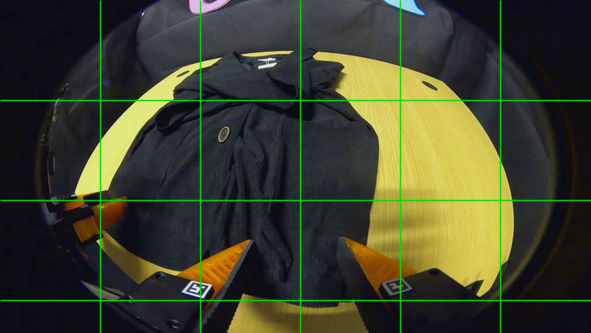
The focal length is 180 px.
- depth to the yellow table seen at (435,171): 18.2 cm
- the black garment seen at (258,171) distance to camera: 18.4 cm
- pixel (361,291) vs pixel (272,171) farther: pixel (272,171)
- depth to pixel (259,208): 16.1 cm
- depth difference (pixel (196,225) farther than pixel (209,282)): 8.9 cm
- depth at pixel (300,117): 24.0 cm
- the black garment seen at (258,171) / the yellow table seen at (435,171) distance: 22.5 cm
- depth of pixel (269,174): 18.4 cm
